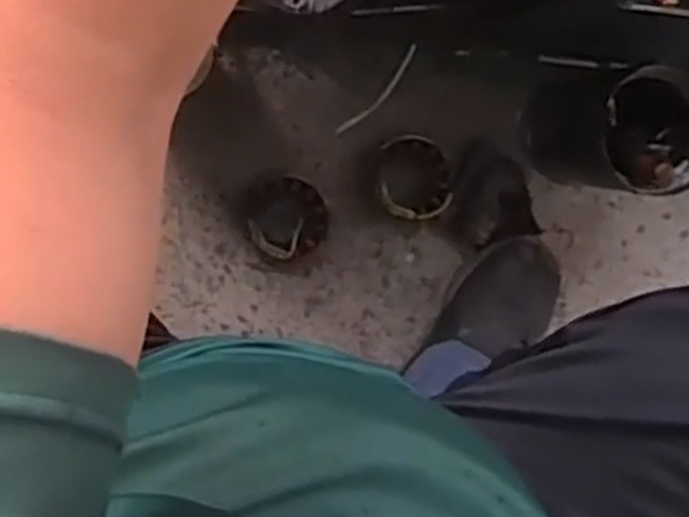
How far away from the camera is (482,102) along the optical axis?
92.7 centimetres

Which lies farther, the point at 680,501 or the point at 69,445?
the point at 680,501

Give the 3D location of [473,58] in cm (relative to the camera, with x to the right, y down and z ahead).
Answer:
(13.3, -20.7, 91.1)

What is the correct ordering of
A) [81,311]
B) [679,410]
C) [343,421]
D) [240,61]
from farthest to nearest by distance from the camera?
[240,61], [679,410], [343,421], [81,311]

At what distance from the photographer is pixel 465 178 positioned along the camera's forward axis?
0.897 meters

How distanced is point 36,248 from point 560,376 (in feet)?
1.380

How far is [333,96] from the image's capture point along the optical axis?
0.878 meters

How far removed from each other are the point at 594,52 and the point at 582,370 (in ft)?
1.579

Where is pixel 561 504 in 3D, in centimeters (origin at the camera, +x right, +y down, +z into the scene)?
(12.7, 14.4, 53.4)

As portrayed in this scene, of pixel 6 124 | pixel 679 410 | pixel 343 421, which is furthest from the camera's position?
pixel 679 410

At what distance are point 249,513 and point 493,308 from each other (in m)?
0.565

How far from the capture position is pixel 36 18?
0.546ft

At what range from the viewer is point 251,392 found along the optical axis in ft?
1.466

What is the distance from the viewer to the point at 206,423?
41.8 centimetres

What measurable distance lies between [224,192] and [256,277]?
94mm

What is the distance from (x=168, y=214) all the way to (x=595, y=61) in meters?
0.468

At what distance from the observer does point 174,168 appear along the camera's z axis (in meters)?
0.876

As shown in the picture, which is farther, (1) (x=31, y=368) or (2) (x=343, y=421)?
(2) (x=343, y=421)

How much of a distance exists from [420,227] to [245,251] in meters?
0.187

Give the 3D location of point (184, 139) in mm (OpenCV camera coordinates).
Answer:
(-159, -119, 866)

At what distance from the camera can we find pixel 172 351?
20.42 inches

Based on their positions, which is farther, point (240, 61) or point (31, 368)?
point (240, 61)

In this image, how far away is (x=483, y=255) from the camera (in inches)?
36.69
